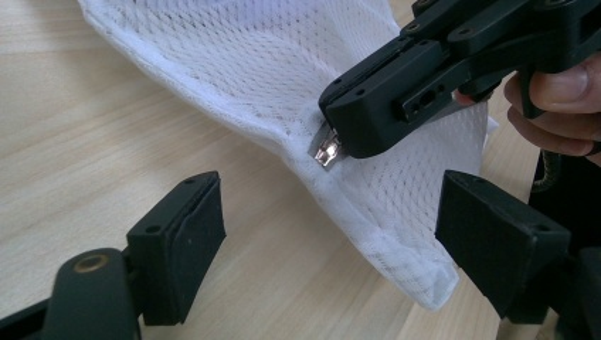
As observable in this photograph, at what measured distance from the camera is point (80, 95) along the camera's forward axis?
0.441ft

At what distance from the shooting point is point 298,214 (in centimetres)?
15.9

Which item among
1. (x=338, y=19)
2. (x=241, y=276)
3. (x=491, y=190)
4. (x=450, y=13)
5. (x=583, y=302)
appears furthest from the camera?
(x=338, y=19)

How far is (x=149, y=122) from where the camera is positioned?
0.474 ft

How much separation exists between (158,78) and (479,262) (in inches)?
5.41

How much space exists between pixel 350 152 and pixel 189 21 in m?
0.12

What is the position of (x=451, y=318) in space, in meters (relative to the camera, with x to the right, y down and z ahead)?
(0.089, 0.088, 0.181)

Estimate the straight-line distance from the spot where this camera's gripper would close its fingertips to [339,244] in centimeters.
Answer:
5.9

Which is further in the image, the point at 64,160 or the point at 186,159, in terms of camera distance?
the point at 186,159

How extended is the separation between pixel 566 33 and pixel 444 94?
33mm

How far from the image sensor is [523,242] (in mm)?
65

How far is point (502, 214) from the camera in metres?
0.07

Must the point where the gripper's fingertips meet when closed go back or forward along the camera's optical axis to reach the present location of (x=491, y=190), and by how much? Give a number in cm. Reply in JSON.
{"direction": "back", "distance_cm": 3.1}

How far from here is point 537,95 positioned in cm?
10.5

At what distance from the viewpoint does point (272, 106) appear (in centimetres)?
16.5

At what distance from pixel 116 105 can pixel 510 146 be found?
384 millimetres

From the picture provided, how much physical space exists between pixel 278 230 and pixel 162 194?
55mm

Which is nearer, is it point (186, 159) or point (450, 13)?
point (450, 13)

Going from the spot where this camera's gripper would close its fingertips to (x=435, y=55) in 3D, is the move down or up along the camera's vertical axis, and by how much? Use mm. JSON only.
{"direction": "up", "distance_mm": 42}

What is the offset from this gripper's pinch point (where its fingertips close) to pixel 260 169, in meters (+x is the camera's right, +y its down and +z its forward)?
(-0.031, -0.008, 0.048)

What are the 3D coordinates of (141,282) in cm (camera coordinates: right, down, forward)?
(-3.5, 2.5, 6.7)

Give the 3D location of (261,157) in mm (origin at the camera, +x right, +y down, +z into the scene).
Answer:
(-21, -7, 165)

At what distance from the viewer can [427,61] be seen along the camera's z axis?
0.09m

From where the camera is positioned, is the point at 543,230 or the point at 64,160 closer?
the point at 543,230

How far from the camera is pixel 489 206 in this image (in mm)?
74

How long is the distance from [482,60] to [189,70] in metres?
0.13

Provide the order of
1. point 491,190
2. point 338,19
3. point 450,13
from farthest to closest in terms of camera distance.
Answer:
point 338,19, point 450,13, point 491,190
